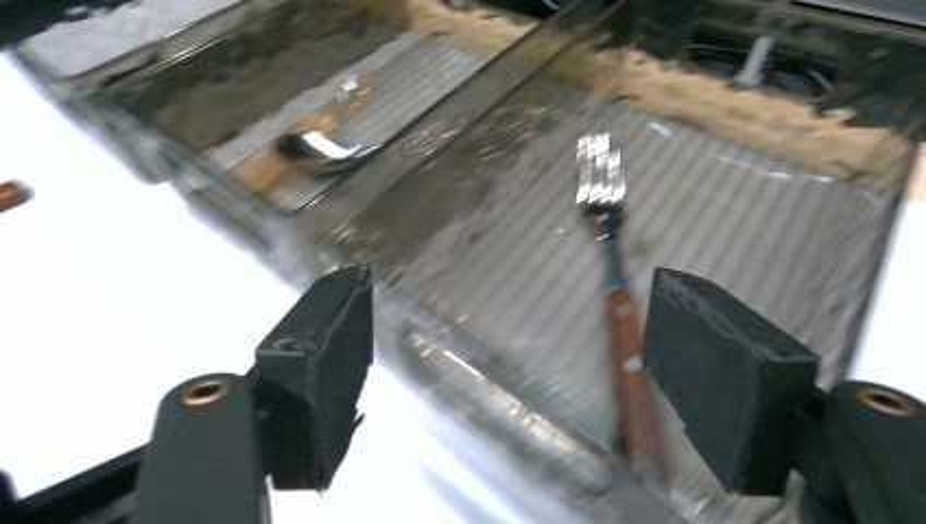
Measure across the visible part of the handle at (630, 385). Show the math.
Physical size ≈ 7.8 cm
Opposite edges: (614, 291), (644, 463)
Size in pixels = √((644 - 614)² + (463 - 291)²) = 175 px
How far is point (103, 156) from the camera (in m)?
0.333
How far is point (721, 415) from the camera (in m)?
0.074
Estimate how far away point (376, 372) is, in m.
0.218
